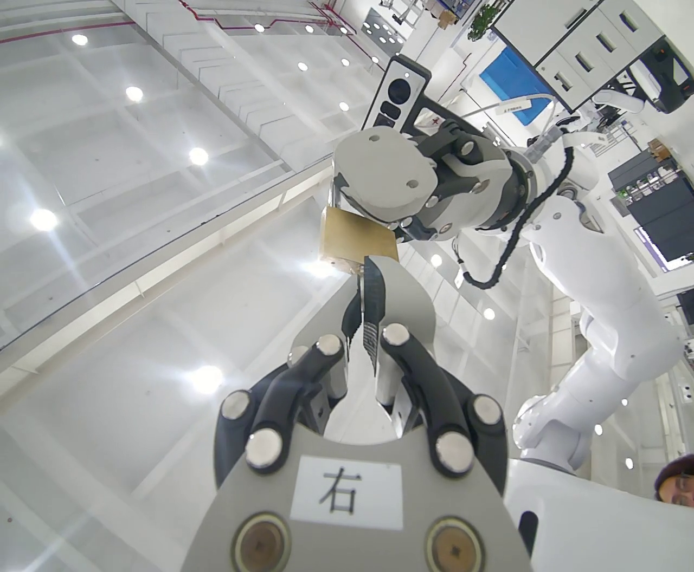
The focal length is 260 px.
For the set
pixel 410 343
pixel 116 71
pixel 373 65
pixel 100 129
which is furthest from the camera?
pixel 373 65

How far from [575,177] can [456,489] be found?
336 millimetres

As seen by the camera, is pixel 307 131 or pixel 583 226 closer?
pixel 583 226

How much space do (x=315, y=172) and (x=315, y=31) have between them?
176.06 inches

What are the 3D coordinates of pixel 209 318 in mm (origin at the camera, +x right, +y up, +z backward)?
(-1470, -484, -2671)

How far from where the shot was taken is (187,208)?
2783 mm

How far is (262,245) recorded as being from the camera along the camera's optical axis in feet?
10.90

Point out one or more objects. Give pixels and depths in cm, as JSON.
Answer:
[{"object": "key", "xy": [361, 286], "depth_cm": 12.4}]

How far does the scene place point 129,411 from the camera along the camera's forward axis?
79.64 inches

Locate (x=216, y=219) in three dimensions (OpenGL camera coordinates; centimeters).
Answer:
(-138.6, 55.3, -265.9)

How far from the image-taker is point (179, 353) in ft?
7.87

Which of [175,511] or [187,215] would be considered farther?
[187,215]

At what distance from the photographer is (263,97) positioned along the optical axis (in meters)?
3.92

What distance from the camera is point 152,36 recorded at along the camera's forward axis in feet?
11.37

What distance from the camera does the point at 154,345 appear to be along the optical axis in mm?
2354

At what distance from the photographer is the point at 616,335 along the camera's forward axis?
33.7 centimetres

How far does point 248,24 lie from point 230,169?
3.67 m

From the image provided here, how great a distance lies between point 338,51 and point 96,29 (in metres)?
4.47
